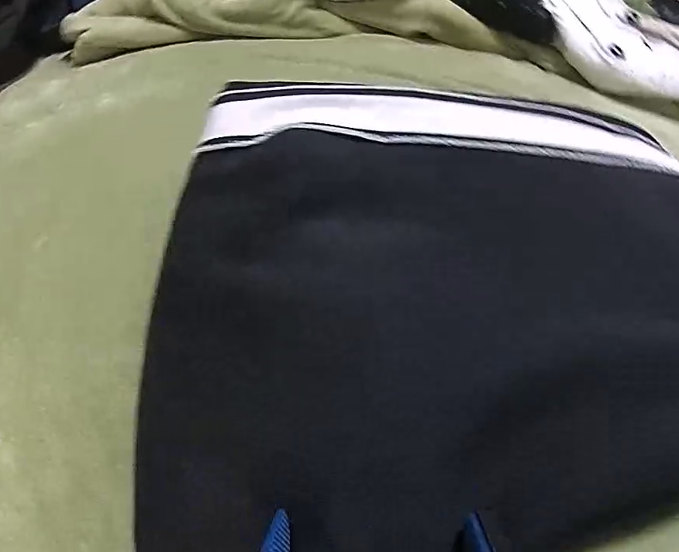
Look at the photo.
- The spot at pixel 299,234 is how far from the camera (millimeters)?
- 198 millimeters.
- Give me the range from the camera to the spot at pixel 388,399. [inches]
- 5.5 inches.
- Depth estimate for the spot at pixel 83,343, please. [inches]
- 7.4 inches.
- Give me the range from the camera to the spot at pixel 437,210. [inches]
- 8.2 inches.
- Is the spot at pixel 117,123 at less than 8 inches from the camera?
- No.
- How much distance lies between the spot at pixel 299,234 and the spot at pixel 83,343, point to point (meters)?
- 0.105 meters.
